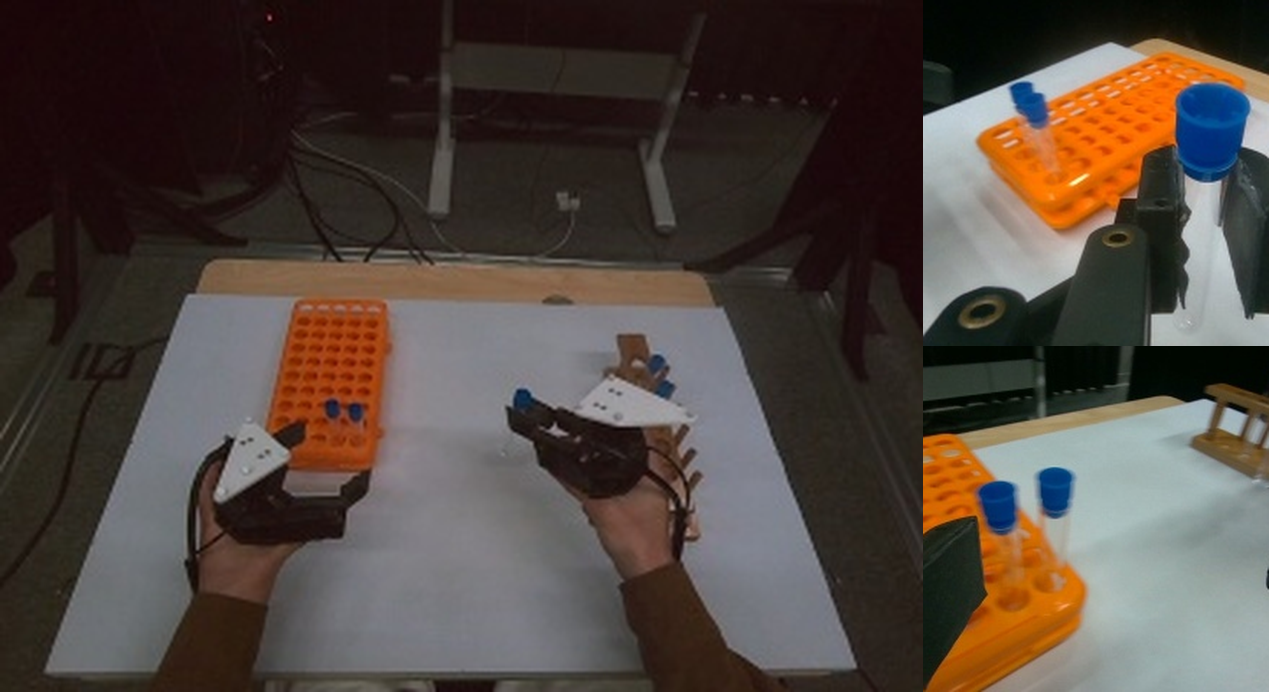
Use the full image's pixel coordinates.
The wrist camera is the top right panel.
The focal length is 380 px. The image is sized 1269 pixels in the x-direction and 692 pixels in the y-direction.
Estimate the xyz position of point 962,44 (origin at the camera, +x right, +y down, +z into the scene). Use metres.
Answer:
(-0.331, -0.327, 1.031)

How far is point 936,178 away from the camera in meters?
0.405

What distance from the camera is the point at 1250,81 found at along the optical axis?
0.497 m

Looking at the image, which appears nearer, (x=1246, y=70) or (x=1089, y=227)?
(x=1089, y=227)

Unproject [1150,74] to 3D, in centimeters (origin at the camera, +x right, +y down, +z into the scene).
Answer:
(6.0, -10.8, 41.1)

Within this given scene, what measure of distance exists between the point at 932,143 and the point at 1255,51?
1.351 m

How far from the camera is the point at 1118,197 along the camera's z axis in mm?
316

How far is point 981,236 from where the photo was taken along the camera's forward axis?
0.333 meters

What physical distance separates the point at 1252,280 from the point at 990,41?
1124mm

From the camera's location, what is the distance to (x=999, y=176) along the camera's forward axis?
1.201 ft

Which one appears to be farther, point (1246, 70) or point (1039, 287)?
point (1246, 70)

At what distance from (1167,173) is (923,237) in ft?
1.012

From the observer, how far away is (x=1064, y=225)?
30.4 cm

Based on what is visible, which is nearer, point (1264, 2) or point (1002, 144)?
point (1002, 144)

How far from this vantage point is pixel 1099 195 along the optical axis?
0.315 meters

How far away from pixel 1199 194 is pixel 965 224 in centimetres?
30.0

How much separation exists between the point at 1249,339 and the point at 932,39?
984mm

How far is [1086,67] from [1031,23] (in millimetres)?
688

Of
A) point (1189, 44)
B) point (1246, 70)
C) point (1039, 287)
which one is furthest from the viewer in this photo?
point (1189, 44)

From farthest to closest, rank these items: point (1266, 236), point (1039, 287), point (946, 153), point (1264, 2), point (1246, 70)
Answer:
point (1264, 2) > point (1246, 70) > point (946, 153) > point (1039, 287) > point (1266, 236)

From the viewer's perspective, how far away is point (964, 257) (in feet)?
1.048

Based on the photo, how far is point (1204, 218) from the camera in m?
0.083

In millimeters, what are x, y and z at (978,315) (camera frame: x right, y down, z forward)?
(-17, 21, 61)
